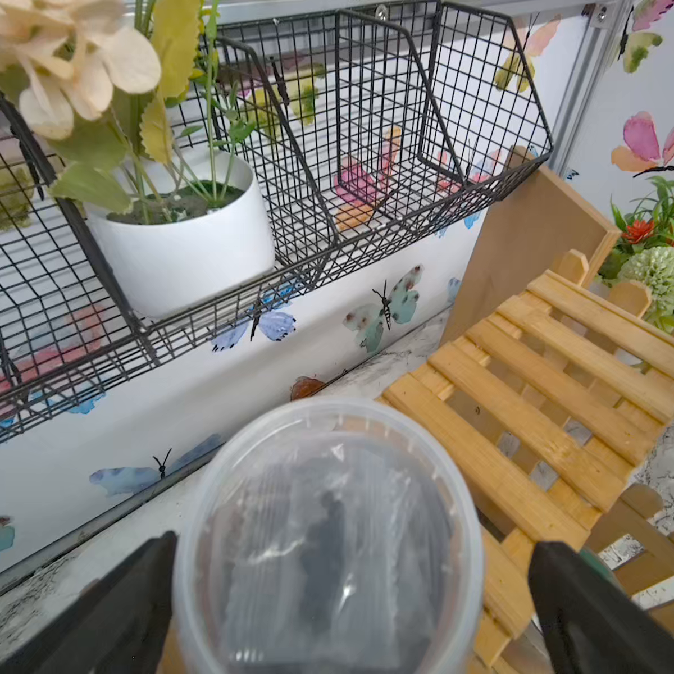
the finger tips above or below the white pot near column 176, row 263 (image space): below
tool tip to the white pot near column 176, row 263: 15.2 centimetres
